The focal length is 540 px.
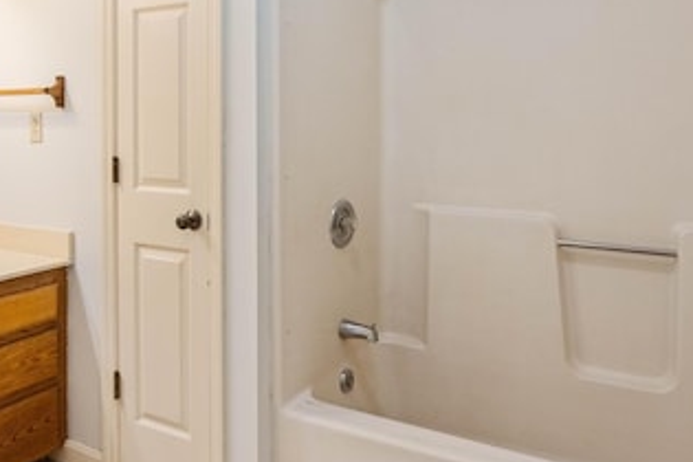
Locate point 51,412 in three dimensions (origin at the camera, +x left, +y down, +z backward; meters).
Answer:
(1.07, 0.63, -2.16)

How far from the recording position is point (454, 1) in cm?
204

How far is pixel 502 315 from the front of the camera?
6.86 feet

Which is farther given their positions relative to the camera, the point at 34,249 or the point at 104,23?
the point at 34,249

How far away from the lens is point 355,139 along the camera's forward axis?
211 cm

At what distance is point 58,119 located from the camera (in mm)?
2047

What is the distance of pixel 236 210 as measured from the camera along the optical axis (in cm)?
172

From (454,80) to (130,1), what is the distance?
1240 millimetres

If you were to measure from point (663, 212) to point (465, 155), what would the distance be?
0.73 metres

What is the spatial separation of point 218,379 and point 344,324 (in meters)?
0.50

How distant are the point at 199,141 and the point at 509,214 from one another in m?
1.16

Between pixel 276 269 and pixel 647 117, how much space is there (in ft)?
4.49

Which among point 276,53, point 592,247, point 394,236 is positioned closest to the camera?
point 276,53

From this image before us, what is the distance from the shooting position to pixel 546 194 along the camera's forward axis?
2021 mm

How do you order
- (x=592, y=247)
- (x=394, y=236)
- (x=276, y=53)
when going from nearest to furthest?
(x=276, y=53) < (x=592, y=247) < (x=394, y=236)

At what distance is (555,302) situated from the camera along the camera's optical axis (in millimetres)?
2001

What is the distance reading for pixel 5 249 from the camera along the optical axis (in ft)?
7.39

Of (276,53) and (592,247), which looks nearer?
(276,53)

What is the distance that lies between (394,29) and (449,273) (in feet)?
3.39

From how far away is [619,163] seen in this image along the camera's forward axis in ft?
6.15

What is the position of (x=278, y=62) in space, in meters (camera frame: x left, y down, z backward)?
(0.21, -0.54, -1.64)

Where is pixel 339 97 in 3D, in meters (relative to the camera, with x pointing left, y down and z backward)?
(0.02, -0.51, -1.98)
